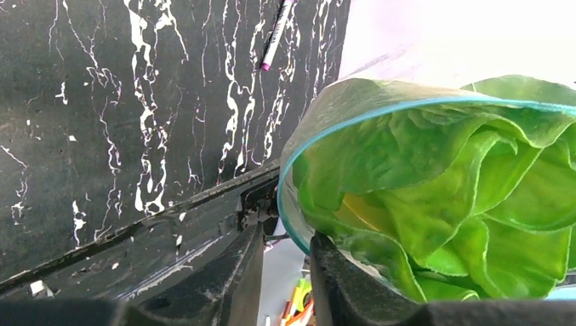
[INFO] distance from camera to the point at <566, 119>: 123 millimetres
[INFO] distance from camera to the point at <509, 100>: 121 millimetres
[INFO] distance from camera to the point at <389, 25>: 749 millimetres
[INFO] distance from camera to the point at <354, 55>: 790 millimetres
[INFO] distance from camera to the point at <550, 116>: 126 millimetres
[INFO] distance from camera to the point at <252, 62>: 477 millimetres
